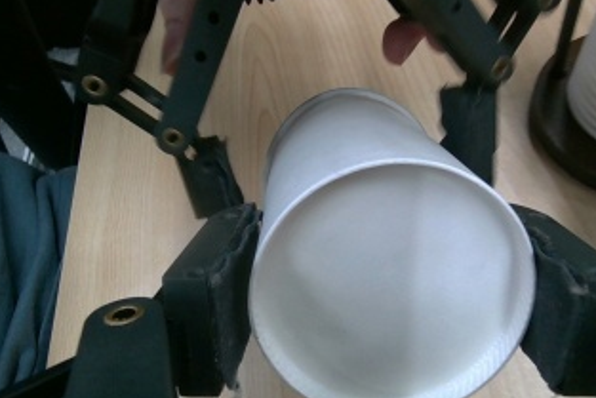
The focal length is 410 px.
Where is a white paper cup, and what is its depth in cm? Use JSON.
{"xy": [391, 278], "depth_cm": 7.7}
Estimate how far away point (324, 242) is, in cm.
7.4
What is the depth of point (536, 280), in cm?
7.9
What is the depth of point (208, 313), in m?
0.069
